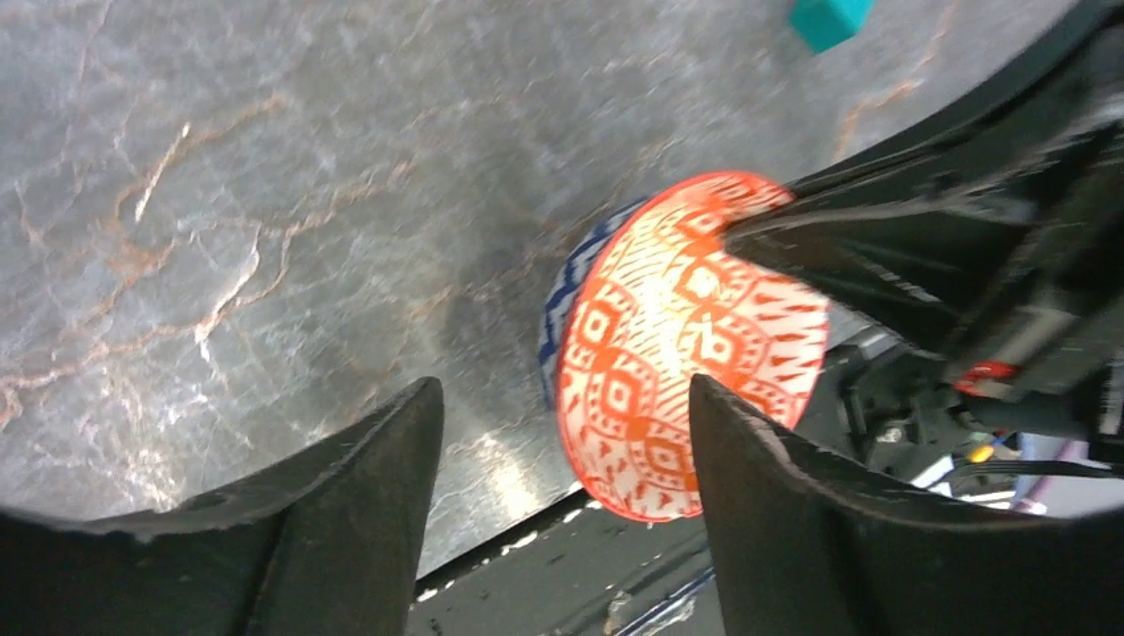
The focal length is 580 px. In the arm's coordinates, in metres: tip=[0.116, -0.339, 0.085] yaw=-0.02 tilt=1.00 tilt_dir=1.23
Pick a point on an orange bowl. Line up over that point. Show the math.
Orange bowl: at (680, 314)
Spot straight below the gripper: (548, 388)
Offset right in the image ~ 0.079 m
Offset up in the image ~ 0.025 m
Image right, in the arm's axes = (cos(yaw), sin(yaw)) = (cos(-0.02), sin(-0.02)) = (1.000, -0.020)
Image up, in the arm's axes = (-sin(yaw), cos(yaw)) = (0.020, 1.000)
Move = offset right * image right + offset up * image up = 0.079 * (1.000, -0.020) + 0.025 * (0.020, 1.000) = (0.080, 0.023) m
New position = tip + move = (0.116, -0.339) + (0.080, 0.023) = (0.196, -0.316) m
Distance to move = sqrt(0.080**2 + 0.023**2) = 0.083 m
Already lined up (within 0.02 m)? 0.083 >= 0.02, so no
